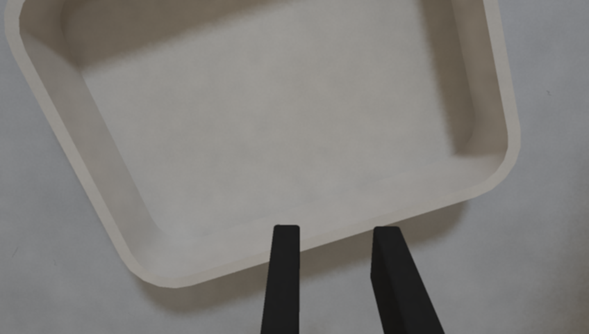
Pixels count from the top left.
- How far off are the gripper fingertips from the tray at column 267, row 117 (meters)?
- 0.094 meters
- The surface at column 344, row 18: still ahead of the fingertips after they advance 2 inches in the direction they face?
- yep
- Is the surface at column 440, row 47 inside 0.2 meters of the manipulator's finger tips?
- yep
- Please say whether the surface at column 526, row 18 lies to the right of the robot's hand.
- yep
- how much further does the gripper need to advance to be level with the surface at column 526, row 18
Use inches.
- 3.8 inches
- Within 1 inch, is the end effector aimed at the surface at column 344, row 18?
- nope
